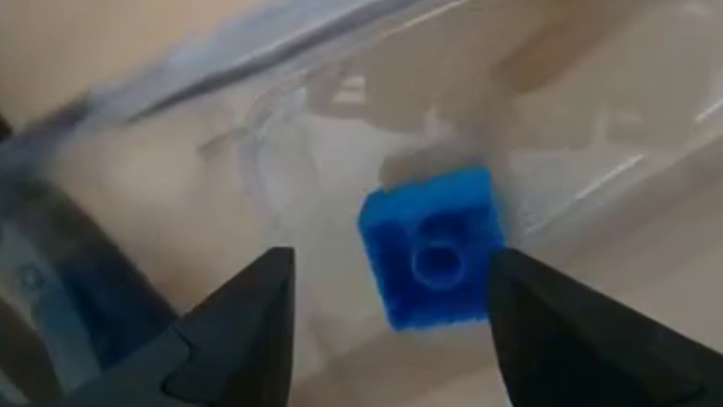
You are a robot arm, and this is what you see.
does the gripper's pointing line pass within 2.8 cm of the small blue block
Answer:
Yes
How far in front of the tool tip does the small blue block sit along the tool axis, ignoring sideways offset? In centimeters, please. Leave out the unit.
Answer:
3.7
